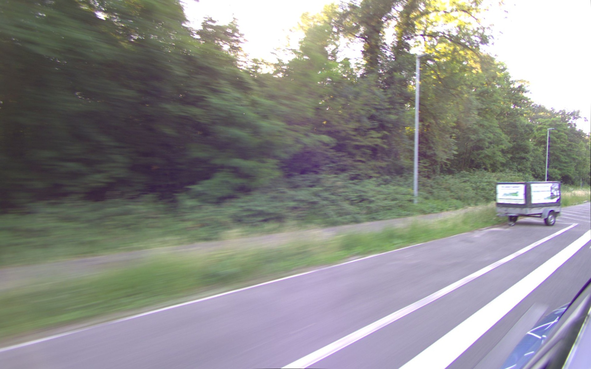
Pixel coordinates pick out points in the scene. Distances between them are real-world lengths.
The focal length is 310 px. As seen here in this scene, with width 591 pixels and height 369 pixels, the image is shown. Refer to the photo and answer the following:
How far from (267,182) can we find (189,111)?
4123mm

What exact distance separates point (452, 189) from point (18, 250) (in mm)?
22794

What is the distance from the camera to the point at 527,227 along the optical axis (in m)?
10.5

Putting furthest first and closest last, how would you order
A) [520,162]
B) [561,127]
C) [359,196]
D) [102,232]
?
[561,127] → [520,162] → [359,196] → [102,232]

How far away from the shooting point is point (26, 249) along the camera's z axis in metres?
6.07

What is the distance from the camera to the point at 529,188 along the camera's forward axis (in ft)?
36.4

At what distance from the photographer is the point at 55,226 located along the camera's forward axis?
6884mm

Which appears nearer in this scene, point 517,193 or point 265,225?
point 265,225

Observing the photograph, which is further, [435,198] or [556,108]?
[556,108]

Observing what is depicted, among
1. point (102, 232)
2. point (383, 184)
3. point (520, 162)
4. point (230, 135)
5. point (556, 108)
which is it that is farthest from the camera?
point (556, 108)

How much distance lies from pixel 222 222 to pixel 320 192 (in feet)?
14.9

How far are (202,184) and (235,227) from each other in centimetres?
198

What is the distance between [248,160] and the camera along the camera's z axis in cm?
1062

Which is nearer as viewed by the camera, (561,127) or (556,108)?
(561,127)

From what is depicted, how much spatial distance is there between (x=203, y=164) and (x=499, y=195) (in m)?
11.4

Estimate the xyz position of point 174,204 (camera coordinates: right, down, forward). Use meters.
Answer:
(-4.10, 0.78, 10.71)

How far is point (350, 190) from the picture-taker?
15000mm

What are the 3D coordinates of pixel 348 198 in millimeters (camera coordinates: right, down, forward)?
(2537, 758, 13581)

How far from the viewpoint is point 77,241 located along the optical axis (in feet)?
22.7

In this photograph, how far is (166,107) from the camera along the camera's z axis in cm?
954

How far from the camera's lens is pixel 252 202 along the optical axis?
9790 mm

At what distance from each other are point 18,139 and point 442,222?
15553 millimetres

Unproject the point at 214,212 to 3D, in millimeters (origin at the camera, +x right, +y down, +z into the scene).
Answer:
(-2301, 885, 9059)
